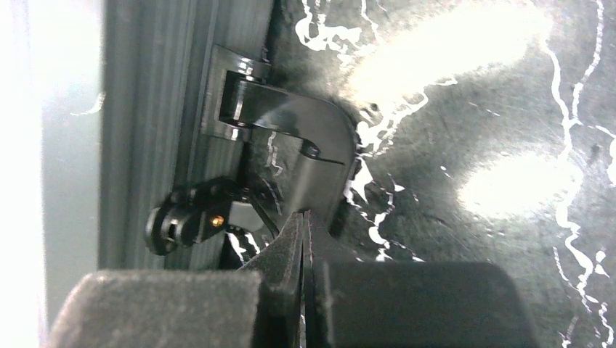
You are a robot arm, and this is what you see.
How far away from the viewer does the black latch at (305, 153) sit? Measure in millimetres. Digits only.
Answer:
143
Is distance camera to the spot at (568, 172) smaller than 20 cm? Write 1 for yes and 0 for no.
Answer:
1
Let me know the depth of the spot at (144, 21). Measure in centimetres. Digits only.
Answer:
9.2
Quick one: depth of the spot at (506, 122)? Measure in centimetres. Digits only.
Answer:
12.9
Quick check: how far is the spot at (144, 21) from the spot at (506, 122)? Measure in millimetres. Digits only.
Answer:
137
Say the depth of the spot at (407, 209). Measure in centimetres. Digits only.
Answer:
15.4
